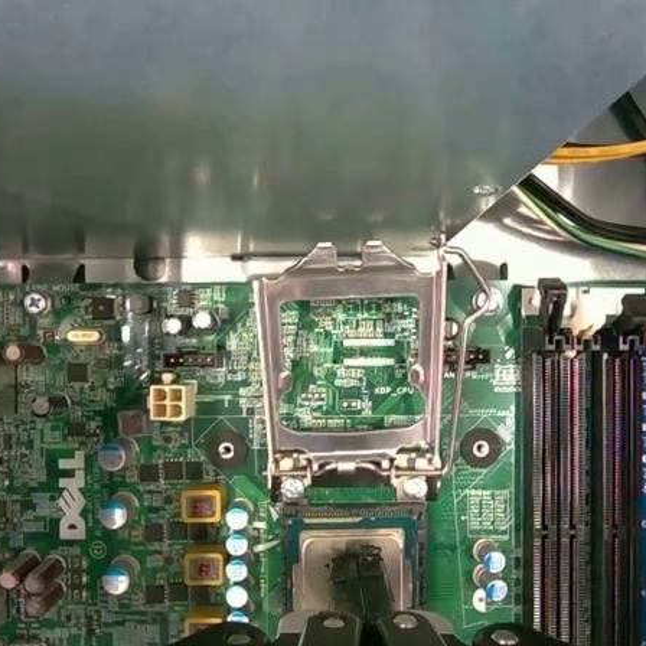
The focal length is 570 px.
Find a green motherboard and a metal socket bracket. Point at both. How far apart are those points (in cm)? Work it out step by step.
Green motherboard: pixel (110, 339), depth ~ 16.9 cm
Metal socket bracket: pixel (404, 450), depth ~ 16.7 cm
Gap across the image ~ 9.3 cm
Depth gap = 16.9 - 16.7 = 0.2 cm
Straight-line distance = sqrt(gap across the image**2 + depth gap**2) = sqrt(9.3**2 + 0.2**2) = 9.3 cm
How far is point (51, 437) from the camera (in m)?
0.17
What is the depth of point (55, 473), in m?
0.17
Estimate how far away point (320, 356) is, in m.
0.17
